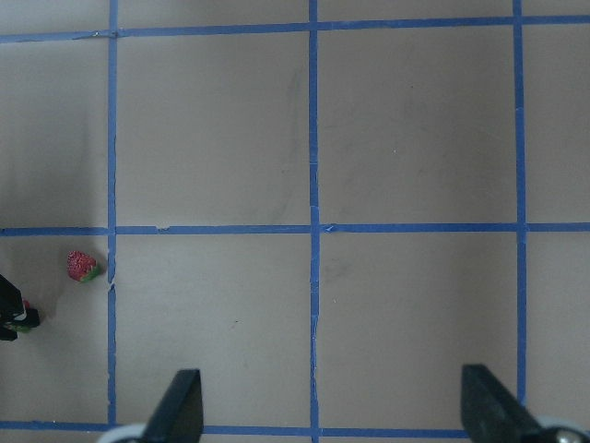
Does the small red strawberry near (83,267) appear on the right-hand side relative to the gripper? Yes or no?
no
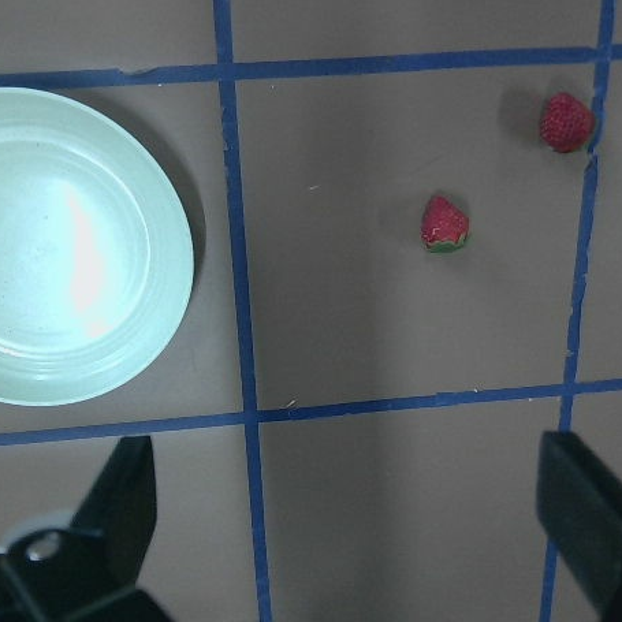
Does the small red strawberry near (566,122) appear on the right-hand side relative to the gripper? Yes or no?
yes
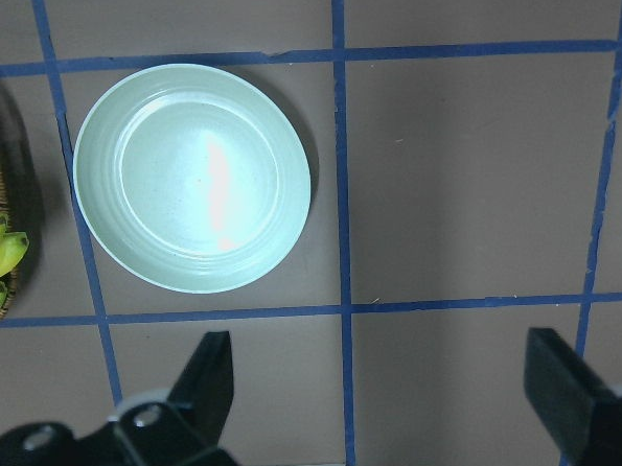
Does the plate near (193,181) appear on the right-hand side relative to the gripper? Yes or no?
no
